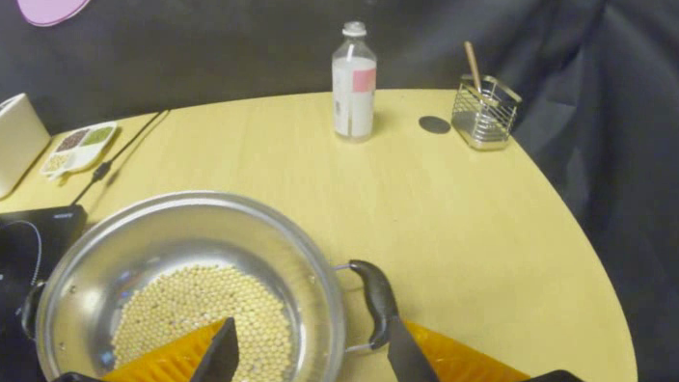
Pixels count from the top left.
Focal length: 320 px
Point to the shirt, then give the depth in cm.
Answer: I can't find the shirt in this picture.
Can you measure the surface at (349, 95) to the pot seen at (189, 308)?
Answer: The distance is about 35.8 cm.
More than 10 cm between the camera and the surface at (269, 209)?
Answer: Yes.
Tell me how far into the scene the surface at (446, 87) sits, measured from the camera.
Answer: Approximately 61.1 cm.
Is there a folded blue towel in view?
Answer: No.
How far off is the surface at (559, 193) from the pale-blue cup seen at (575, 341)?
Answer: I don't see the pale-blue cup anywhere in the frame.
